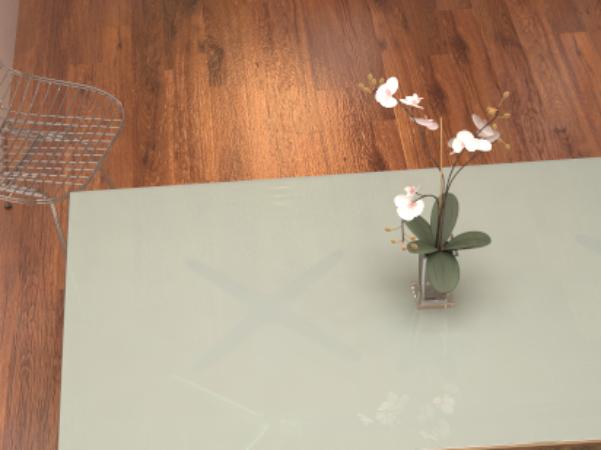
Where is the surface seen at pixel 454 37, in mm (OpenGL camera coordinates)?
(548, 661, -4898)

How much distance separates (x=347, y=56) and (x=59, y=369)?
1.78 meters

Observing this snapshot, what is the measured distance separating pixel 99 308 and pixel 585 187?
1.24m

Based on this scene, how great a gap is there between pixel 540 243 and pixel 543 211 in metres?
0.12

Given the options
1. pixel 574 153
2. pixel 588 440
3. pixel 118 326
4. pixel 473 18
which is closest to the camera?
pixel 588 440

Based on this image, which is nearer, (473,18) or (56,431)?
(56,431)

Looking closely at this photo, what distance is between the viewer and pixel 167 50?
4.86 metres

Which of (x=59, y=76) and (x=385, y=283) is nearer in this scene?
(x=385, y=283)

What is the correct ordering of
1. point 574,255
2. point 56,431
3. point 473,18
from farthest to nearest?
point 473,18 → point 56,431 → point 574,255

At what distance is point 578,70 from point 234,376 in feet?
7.77

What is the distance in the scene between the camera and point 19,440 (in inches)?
133

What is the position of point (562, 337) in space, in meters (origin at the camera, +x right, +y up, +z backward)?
(0.58, -0.25, -2.90)

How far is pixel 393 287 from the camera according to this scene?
3.03 m

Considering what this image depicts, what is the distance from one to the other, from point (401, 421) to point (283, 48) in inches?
94.7

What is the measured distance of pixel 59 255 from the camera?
3977mm

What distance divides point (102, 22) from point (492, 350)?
264 cm

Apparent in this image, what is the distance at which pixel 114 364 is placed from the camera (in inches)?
111

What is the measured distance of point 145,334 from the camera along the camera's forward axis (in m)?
2.91

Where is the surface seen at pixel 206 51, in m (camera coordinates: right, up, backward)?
(-0.35, 0.62, -4.85)

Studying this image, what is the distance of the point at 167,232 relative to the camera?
318cm

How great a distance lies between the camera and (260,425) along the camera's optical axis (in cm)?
269

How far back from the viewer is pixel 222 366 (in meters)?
2.83
